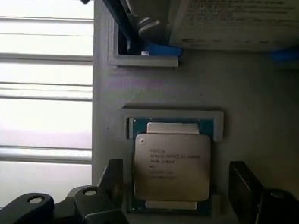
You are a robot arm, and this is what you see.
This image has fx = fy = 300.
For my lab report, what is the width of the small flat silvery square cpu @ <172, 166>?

About 42 millimeters, judging by the image.

